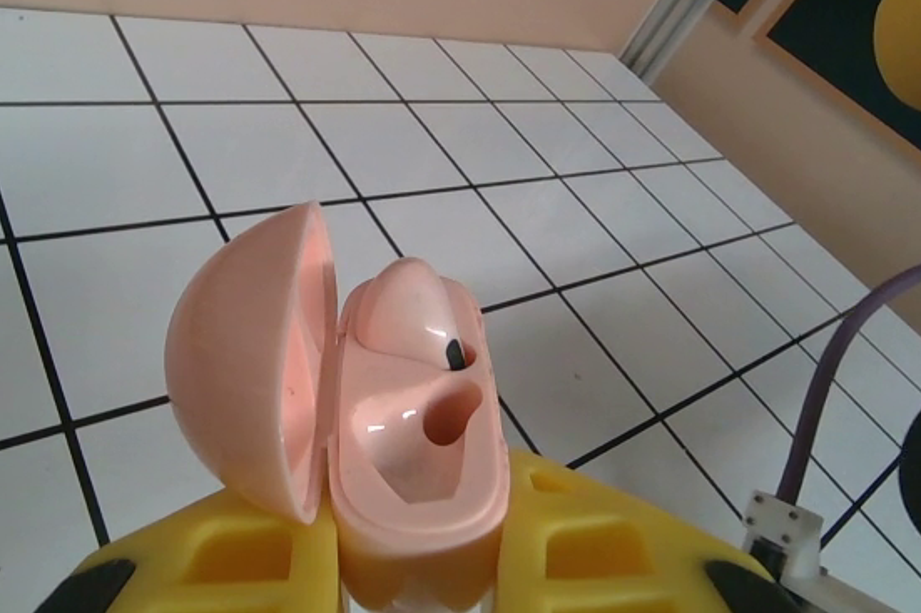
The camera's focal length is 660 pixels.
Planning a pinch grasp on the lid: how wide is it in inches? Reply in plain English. I'd estimate 0.7 inches.
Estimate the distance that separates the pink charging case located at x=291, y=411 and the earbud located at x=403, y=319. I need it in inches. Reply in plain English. My estimate is 0.9 inches.
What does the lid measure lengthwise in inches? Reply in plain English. Around 1.3 inches long.
